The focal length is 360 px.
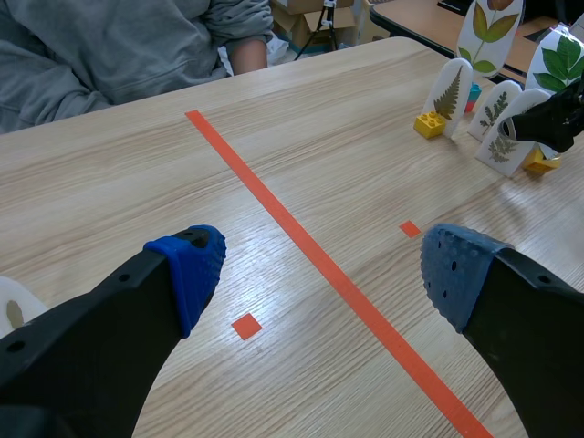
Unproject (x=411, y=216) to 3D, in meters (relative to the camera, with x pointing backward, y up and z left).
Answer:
(-0.429, 0.012, -0.139)

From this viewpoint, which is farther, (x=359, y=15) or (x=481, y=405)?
(x=359, y=15)

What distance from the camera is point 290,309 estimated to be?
0.335 metres

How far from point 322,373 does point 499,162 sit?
39.1 centimetres

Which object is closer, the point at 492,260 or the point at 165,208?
the point at 492,260

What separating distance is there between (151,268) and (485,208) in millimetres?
457

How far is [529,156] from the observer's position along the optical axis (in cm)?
50.2

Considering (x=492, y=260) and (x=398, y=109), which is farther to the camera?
(x=398, y=109)

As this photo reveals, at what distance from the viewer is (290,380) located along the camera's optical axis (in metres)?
0.295

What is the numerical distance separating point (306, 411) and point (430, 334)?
0.448 feet

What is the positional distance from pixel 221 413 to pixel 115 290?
9.19 inches

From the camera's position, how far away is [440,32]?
0.817 m

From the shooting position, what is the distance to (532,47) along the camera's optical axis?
808 mm

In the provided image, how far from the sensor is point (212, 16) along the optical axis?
680mm

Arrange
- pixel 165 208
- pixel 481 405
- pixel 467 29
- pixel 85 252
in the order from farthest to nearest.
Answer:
pixel 467 29 > pixel 165 208 > pixel 85 252 > pixel 481 405

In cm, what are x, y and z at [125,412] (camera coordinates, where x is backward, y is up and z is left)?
(-8.4, -4.4, 4.0)

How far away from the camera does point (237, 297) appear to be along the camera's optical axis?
0.339 metres

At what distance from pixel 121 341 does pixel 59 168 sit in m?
0.432

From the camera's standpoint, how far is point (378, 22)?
0.872m

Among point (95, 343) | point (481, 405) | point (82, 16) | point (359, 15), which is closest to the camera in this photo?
point (95, 343)

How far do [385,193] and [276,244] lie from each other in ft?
0.531

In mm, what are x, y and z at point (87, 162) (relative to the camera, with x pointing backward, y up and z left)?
(-435, 79, 255)

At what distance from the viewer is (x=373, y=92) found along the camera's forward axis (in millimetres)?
612
